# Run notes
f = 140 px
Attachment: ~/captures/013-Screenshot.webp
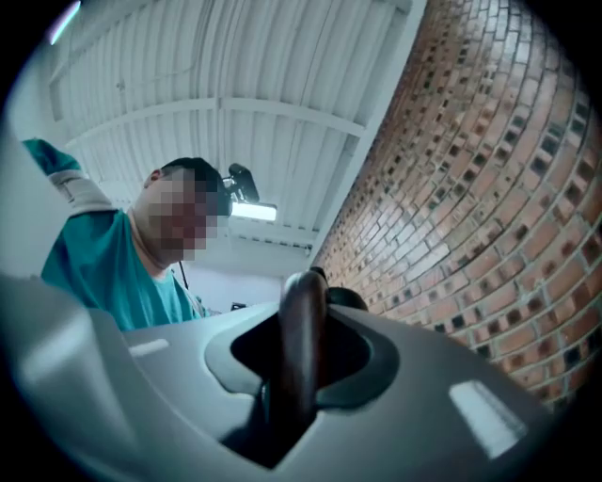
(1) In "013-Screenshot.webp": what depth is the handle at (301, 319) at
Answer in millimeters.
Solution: Roughly 80 mm.
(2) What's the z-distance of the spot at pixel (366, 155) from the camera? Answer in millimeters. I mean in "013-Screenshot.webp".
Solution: The depth is 994 mm.
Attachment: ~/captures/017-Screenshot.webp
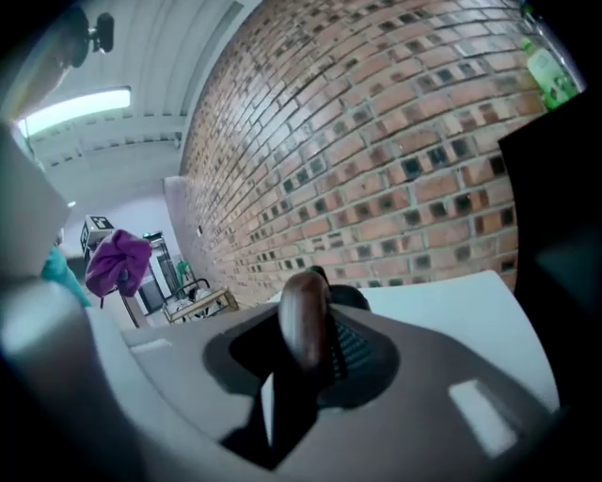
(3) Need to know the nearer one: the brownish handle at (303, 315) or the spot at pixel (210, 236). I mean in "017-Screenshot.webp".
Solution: The brownish handle at (303, 315), by the look of it.
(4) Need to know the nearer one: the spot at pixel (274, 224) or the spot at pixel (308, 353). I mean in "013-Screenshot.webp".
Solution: It's the spot at pixel (308, 353).
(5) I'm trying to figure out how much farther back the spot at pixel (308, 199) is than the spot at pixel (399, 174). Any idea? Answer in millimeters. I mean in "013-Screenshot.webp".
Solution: Just about 1207 mm.
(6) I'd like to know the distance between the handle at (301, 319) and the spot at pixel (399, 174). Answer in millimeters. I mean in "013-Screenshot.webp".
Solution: Just about 856 mm.
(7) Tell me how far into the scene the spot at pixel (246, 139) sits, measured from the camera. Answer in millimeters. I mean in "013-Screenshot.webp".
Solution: The camera is 1280 mm from the spot at pixel (246, 139).
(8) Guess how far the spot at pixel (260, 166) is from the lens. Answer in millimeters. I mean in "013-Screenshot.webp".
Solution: The camera is 1512 mm from the spot at pixel (260, 166).
